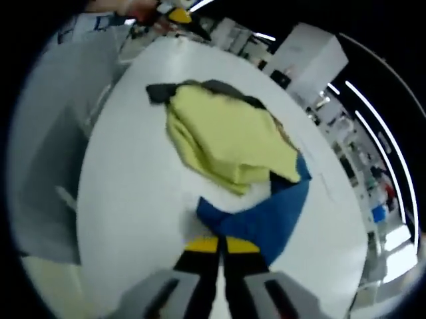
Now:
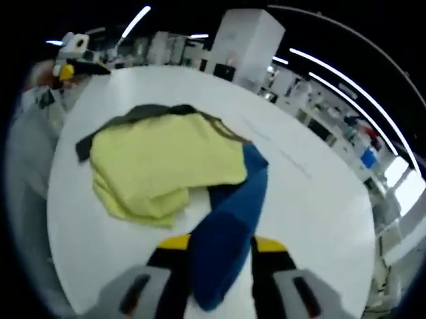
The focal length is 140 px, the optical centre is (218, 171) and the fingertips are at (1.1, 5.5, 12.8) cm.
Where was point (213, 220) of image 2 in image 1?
[271, 203]
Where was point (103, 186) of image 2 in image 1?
[184, 134]
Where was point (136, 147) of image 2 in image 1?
[218, 115]
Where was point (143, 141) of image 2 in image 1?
[224, 113]
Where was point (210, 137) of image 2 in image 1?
[275, 136]
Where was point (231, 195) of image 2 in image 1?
[286, 189]
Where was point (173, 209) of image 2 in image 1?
[251, 180]
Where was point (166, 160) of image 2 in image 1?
[243, 138]
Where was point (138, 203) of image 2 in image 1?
[228, 163]
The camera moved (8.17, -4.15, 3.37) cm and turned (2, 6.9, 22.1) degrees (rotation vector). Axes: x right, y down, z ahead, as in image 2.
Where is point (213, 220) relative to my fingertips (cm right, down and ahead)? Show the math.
In image 1: (271, 203)
Lens distortion: too large to triangulate
Depth ≈ 16.8 cm
Right of the camera ≈ -0.7 cm
Down from the camera ≈ 6.1 cm
From the fingertips = (right, down, depth) - fingertips = (-0.7, 6.1, 16.8) - (1.1, 5.5, 12.8) = (-1.8, 0.6, 4.0) cm
Would closing now pinch that exact spot? no
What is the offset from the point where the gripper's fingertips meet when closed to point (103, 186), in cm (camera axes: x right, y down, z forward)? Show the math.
In image 1: (184, 134)
Lens distortion: too large to triangulate
Depth ≈ 15.2 cm
Right of the camera ≈ -16.8 cm
Down from the camera ≈ 2.2 cm
From the fingertips = (right, down, depth) - fingertips = (-16.8, 2.2, 15.2) - (1.1, 5.5, 12.8) = (-17.9, -3.3, 2.4) cm
Would closing now pinch that exact spot? no
